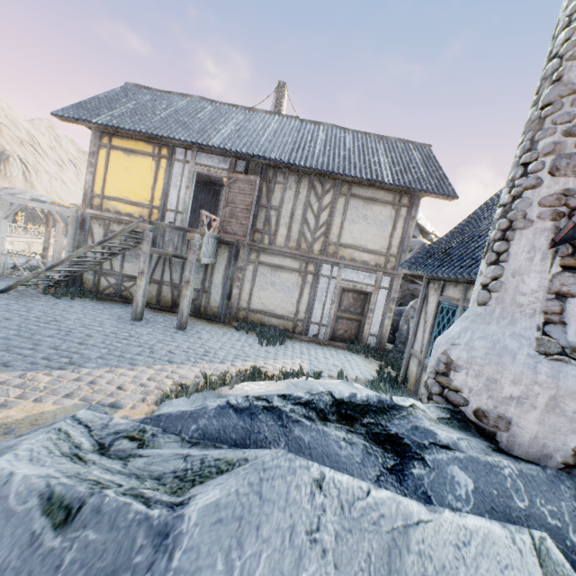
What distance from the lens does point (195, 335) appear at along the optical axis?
8508 millimetres

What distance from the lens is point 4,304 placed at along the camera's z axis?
782 cm

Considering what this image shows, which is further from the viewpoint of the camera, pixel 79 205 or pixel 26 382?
pixel 79 205

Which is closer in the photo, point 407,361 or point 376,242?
point 407,361

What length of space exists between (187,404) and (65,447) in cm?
265

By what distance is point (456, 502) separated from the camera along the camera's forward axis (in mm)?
2086

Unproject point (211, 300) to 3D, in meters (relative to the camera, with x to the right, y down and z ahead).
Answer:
(-2.80, 0.44, 10.48)

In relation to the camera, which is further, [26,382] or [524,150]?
[26,382]

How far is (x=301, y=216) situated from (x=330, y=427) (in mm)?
8687

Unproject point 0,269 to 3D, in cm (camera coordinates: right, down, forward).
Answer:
(-1084, -70, 1086)

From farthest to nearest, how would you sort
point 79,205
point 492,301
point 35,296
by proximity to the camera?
point 79,205 > point 35,296 > point 492,301

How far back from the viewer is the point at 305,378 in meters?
6.08

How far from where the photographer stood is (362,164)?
1015cm

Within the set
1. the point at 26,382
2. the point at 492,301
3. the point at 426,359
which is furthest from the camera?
the point at 426,359

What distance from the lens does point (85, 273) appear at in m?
10.5

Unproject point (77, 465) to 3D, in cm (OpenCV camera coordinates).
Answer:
(-103, 87, 142)

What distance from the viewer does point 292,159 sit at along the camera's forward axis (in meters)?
9.70

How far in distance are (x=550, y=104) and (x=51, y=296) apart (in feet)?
41.0

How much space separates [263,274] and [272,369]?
420 centimetres

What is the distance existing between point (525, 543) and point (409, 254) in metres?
13.8

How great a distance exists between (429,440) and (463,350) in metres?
1.08

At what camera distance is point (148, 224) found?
8.44 m

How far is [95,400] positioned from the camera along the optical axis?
14.4 ft
